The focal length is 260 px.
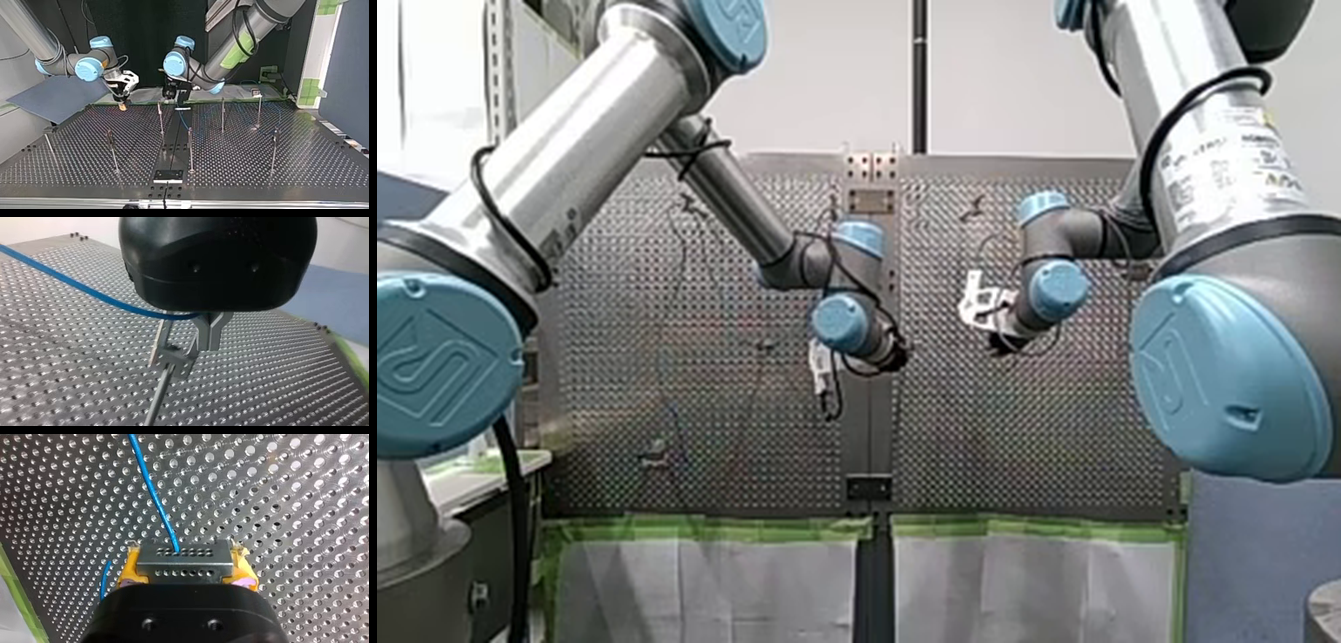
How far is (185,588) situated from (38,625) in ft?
1.728

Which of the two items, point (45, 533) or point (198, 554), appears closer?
point (198, 554)

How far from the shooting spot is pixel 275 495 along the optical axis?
26.5cm

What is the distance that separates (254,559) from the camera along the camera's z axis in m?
0.305

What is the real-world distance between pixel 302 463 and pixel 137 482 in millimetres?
177

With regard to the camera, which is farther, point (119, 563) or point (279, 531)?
point (119, 563)

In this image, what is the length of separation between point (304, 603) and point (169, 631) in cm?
28.5

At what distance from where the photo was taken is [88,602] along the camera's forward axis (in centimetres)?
43.5

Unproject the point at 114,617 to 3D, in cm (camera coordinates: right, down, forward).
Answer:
(-2.1, 2.1, 7.6)

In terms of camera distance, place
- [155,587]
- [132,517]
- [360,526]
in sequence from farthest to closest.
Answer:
[132,517] > [360,526] > [155,587]

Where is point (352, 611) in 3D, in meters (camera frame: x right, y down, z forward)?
(0.189, 0.074, 0.298)

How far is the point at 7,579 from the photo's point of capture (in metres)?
0.474

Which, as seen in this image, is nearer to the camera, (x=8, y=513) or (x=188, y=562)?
(x=188, y=562)

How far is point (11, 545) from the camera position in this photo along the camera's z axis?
0.429 metres

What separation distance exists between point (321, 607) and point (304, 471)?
0.161 metres

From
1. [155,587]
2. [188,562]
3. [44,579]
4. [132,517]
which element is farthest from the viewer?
[44,579]

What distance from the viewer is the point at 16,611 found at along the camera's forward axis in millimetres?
512

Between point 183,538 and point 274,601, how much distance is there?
0.441 feet

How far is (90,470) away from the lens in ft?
1.049

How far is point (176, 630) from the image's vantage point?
72 mm

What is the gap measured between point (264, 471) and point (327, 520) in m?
0.079

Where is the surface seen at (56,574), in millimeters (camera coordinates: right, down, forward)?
(-210, 47, 428)

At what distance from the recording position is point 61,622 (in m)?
0.488
